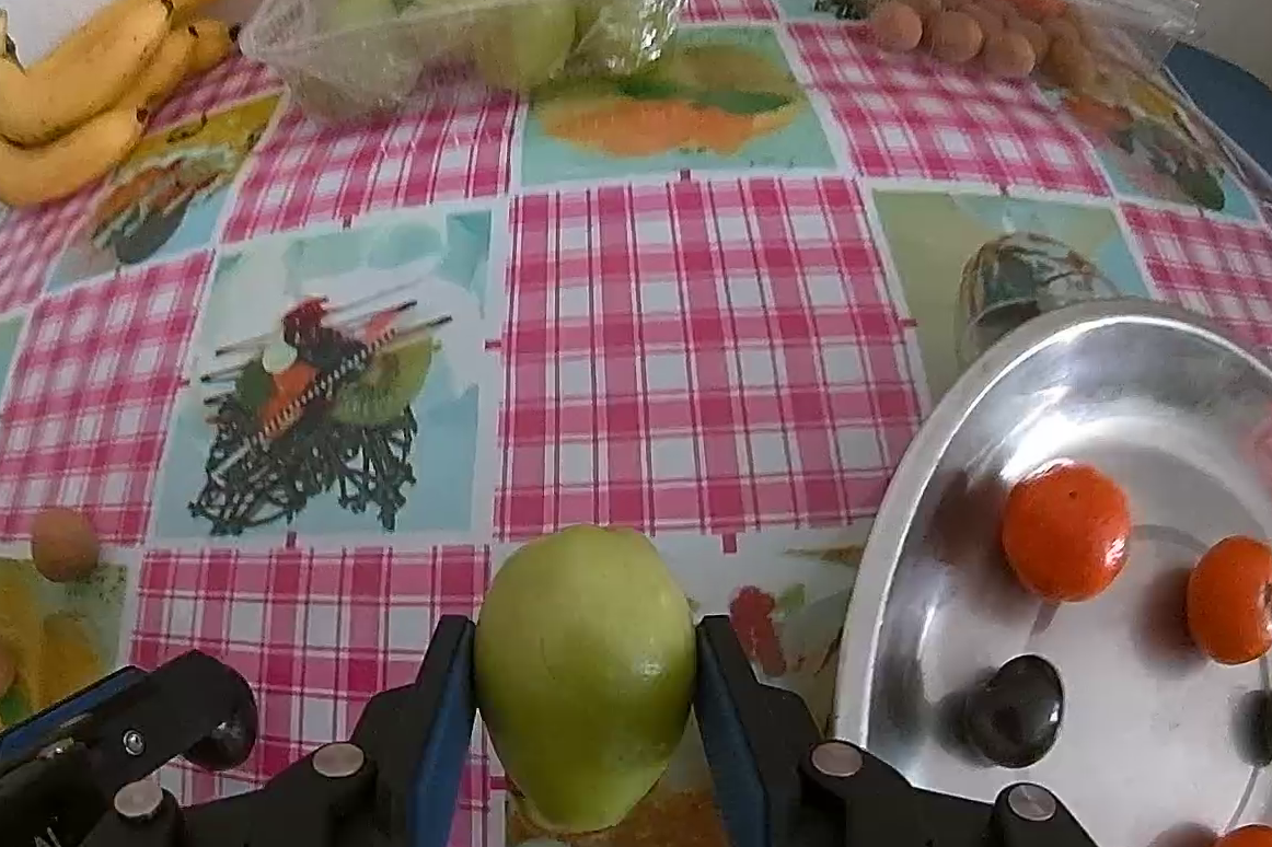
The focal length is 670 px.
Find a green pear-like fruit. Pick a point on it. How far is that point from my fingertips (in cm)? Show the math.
Where the fingertips would meet: pixel (582, 646), depth ≈ 12.9 cm
Green pear-like fruit: pixel (584, 650), depth ≈ 9.9 cm
Ahead = object depth - fingertip depth = 9.9 - 12.9 = -3.0 cm
Right of the fingertips ≈ 0.0 cm
Down from the fingertips ≈ -0.8 cm
Total distance = √(ahead² + right² + down²) = √((-3.0)² + 0.0² + (-0.8)²) = 3.1 cm
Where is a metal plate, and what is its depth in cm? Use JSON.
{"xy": [1064, 394], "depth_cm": 15.4}
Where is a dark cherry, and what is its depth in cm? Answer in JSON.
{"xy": [1016, 705], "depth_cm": 12.4}
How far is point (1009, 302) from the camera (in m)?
0.18
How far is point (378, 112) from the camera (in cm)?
25.2
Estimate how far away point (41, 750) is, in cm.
8.5
